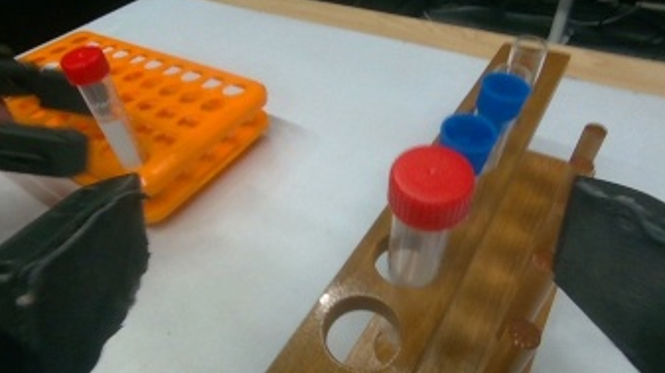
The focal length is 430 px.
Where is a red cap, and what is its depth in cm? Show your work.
Position in the image: (433, 174)
Opposite edges: (389, 188), (472, 188)
Size in the image = 472 - 389 = 83 px
Physical size ≈ 1.9 cm
Distance = focal length × physical size / size in the image = 430 × 1.9 / 83 = 9.8 cm
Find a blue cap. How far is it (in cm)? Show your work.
Position in the image: (466, 133)
Opposite edges: (448, 117), (488, 152)
Size in the image = √((488 - 448)² + (152 - 117)²) = 53 px
Physical size ≈ 1.6 cm
Distance = focal length × physical size / size in the image = 430 × 1.6 / 53 = 13.0 cm
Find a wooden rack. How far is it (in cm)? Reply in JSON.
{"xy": [399, 362], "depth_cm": 11.8}
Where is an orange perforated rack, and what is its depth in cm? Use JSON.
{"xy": [194, 103], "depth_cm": 29.9}
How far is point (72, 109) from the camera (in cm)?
26.2
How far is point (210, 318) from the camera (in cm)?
22.8
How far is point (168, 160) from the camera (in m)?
0.256
